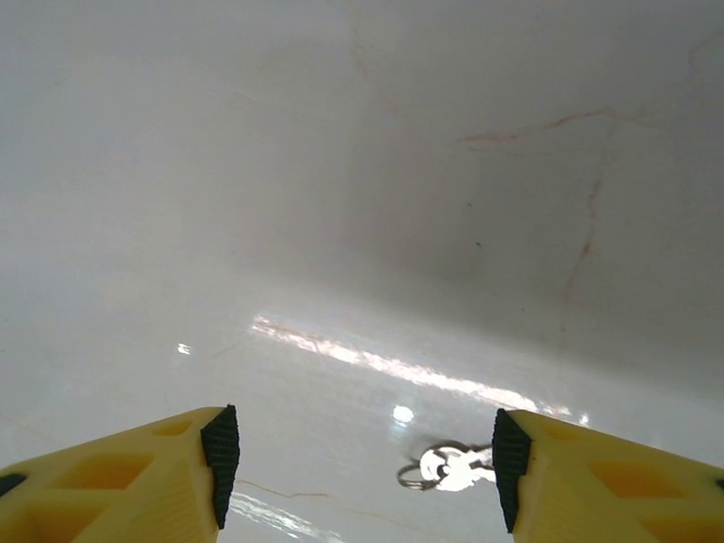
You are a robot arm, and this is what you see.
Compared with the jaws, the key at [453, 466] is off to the right.
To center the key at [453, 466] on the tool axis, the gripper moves 0.029 m to the right and 0.049 m down.
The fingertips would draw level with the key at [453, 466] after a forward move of 0.031 m.
